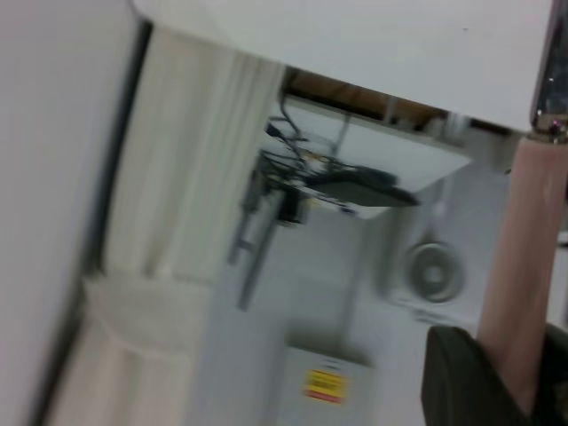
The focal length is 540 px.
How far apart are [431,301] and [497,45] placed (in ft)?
8.67

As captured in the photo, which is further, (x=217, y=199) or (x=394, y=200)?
(x=394, y=200)

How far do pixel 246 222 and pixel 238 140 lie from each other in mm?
1636

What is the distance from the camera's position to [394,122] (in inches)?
47.14

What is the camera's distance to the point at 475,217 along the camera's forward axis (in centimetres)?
303.7

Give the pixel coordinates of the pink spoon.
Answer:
(528,267)

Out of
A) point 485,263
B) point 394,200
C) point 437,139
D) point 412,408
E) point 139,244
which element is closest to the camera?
point 139,244

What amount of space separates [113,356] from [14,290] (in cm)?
18.3

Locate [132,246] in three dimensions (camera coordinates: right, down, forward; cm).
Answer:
(-20.4, 4.0, 75.3)

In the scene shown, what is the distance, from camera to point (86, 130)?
27.27 inches

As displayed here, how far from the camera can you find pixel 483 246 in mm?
3027

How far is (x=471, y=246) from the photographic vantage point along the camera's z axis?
3.03 meters

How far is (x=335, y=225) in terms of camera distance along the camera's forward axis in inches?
134.82

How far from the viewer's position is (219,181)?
2.602 feet

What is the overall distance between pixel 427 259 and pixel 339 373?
91.2 cm

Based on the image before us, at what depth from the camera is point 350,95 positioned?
1.13 meters

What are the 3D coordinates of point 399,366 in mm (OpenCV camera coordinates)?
(745, 919, 3356)
